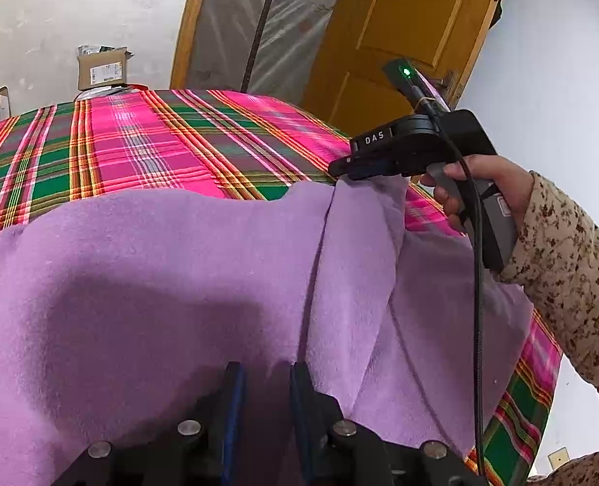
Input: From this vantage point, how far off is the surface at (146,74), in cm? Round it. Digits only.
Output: 104
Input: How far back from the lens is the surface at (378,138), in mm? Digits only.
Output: 249
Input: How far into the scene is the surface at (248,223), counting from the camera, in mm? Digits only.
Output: 189
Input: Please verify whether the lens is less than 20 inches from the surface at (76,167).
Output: yes
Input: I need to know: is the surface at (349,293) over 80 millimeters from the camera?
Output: yes
